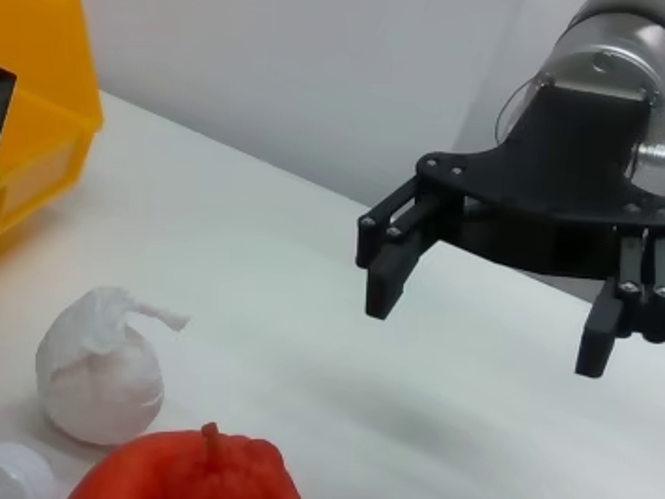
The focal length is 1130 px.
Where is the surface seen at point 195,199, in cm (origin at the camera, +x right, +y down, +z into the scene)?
(-8.9, -3.3, 73.6)

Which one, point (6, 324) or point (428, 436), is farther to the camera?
point (428, 436)

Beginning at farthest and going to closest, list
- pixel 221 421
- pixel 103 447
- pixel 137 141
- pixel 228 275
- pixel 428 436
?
1. pixel 137 141
2. pixel 228 275
3. pixel 428 436
4. pixel 221 421
5. pixel 103 447

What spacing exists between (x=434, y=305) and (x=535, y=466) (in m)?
0.170

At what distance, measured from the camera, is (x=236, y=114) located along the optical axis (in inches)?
35.53

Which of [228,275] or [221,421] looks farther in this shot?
[228,275]

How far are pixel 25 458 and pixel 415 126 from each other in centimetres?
60.4

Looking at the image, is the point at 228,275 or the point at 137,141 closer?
the point at 228,275

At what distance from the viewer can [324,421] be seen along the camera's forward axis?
0.528 m

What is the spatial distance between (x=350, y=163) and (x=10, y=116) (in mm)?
365

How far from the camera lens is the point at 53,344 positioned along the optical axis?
1.368ft

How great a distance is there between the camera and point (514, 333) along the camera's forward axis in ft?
2.418

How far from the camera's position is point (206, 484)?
1.098ft

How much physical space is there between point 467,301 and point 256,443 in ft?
1.375

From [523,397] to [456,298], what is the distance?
0.117 m

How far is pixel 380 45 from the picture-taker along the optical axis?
2.869 ft

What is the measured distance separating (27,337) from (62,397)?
8.0 cm

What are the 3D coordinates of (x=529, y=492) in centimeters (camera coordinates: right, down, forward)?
(9.2, 11.5, 54.7)

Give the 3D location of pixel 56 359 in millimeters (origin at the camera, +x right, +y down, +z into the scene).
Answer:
(-102, 41, 414)

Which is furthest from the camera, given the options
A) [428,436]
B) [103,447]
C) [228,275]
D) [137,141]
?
[137,141]

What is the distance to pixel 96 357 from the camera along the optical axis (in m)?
0.408

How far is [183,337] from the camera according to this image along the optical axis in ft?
1.801

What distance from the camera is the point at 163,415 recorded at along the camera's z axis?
1.562 feet
